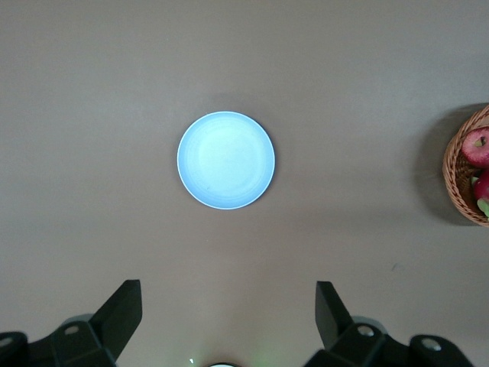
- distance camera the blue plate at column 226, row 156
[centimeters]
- 61.9 cm
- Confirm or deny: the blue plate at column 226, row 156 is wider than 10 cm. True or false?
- true
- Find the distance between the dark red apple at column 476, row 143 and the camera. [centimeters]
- 50.7 cm
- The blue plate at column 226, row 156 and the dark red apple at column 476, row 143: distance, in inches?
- 17.8 in
